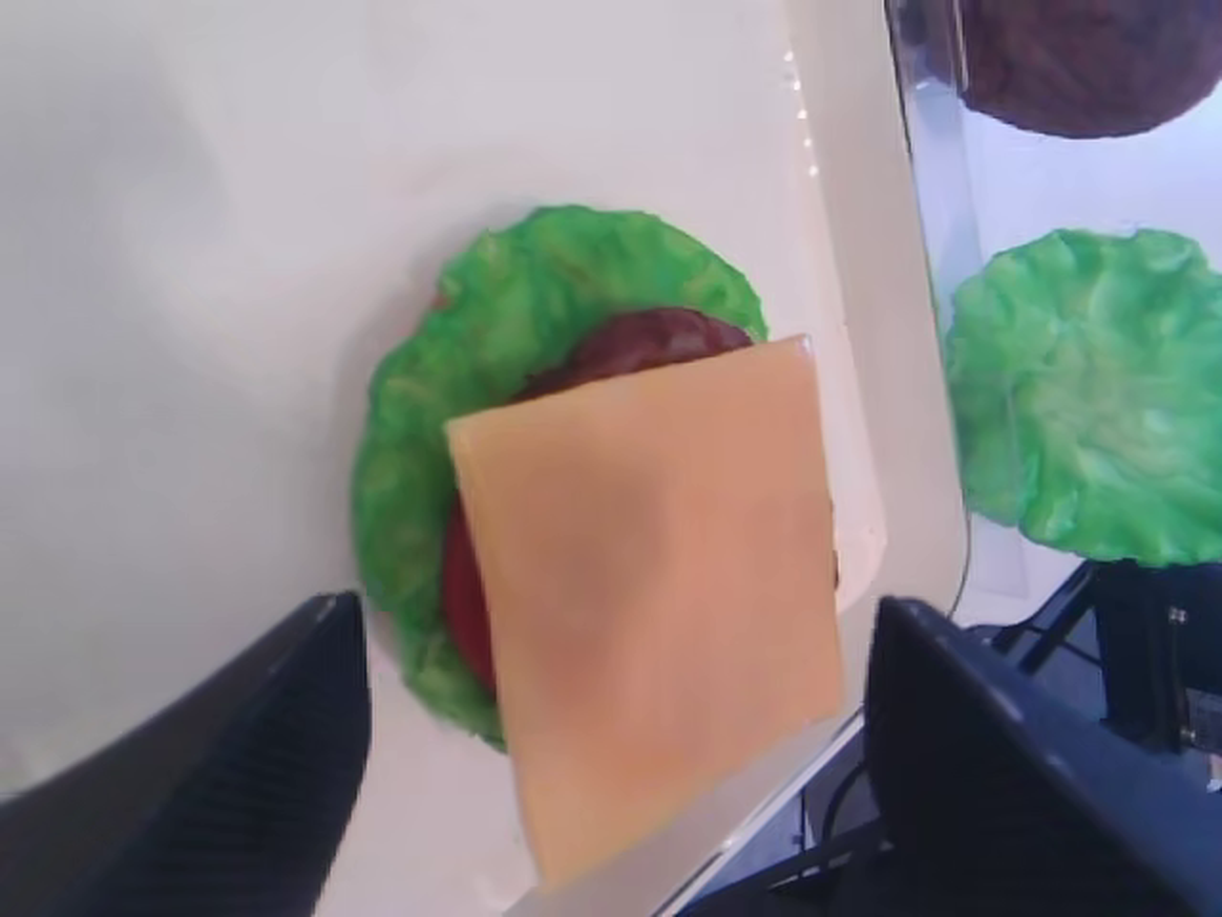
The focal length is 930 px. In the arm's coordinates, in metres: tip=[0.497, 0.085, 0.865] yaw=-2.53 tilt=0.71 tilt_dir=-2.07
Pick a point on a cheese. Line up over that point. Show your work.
Cheese: pixel (652, 507)
Spot straight below the gripper: (482, 577)
Offset right in the picture ≈ 0.032 m
Offset up in the picture ≈ 0.008 m
Picture right, in the arm's axes = (cos(yaw), sin(yaw)) = (cos(-2.53), sin(-2.53)) = (-0.819, -0.574)
Picture up, in the arm's axes = (-sin(yaw), cos(yaw)) = (0.574, -0.819)
Move = offset right × picture right + offset up × picture up = 0.032 × (-0.819, -0.574) + 0.008 × (0.574, -0.819) = (-0.022, -0.025) m
Goal = tip + move = (0.497, 0.085) + (-0.022, -0.025) = (0.475, 0.060) m
Length of the move = √((-0.022)² + (-0.025)²) = 0.033 m
Lined up to begin with (within 0.02 m)? 0.033 ≥ 0.02, so no
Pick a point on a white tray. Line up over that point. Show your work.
White tray: pixel (243, 182)
Spot straight below the gripper: (482, 577)
Offset right in the picture ≈ -0.021 m
Offset up in the picture ≈ 0.066 m
Picture right, in the arm's axes = (cos(yaw), sin(yaw)) = (cos(-2.53), sin(-2.53)) = (-0.819, -0.574)
Picture up, in the arm's axes = (-sin(yaw), cos(yaw)) = (0.574, -0.819)
Move = offset right × picture right + offset up × picture up = -0.021 × (-0.819, -0.574) + 0.066 × (0.574, -0.819) = (0.055, -0.042) m
Goal = tip + move = (0.497, 0.085) + (0.055, -0.042) = (0.552, 0.043) m
Length of the move = √(0.055² + (-0.042)²) = 0.069 m
Lined up to begin with (within 0.02 m)? 0.069 ≥ 0.02, so no
